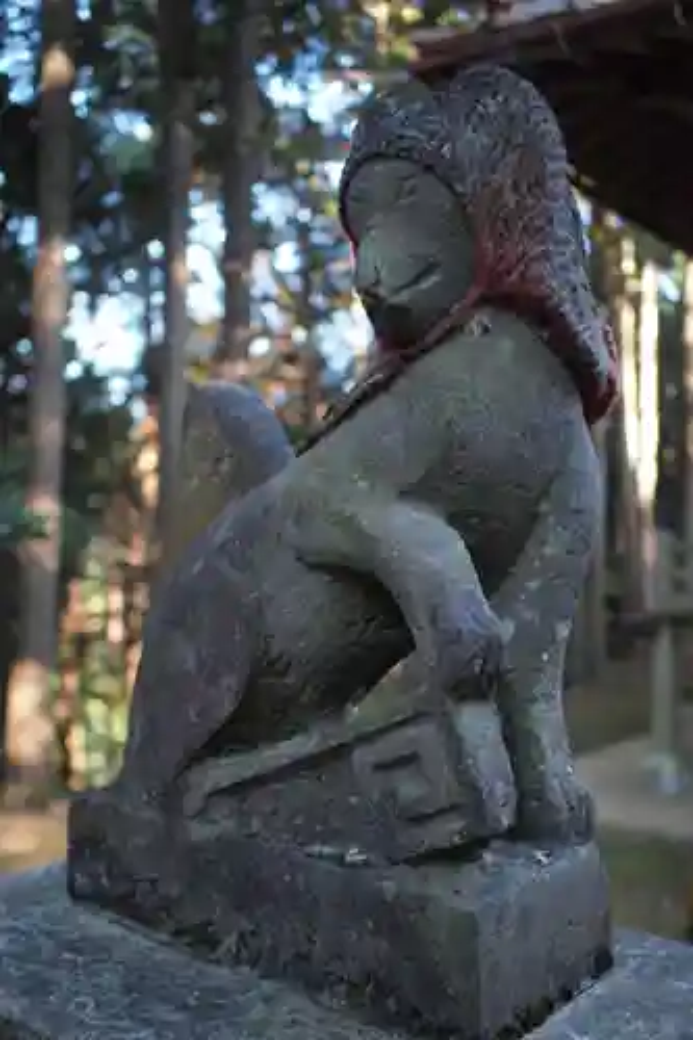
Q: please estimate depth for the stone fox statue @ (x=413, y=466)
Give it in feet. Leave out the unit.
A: 5
